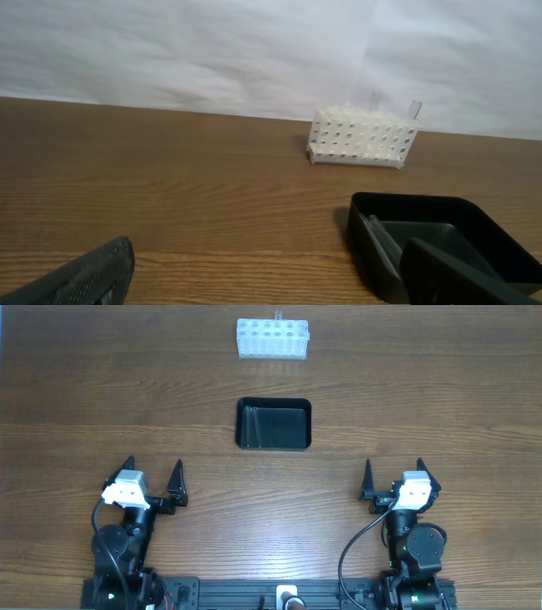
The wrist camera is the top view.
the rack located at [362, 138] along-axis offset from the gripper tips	38 cm
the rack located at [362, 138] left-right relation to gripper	Right
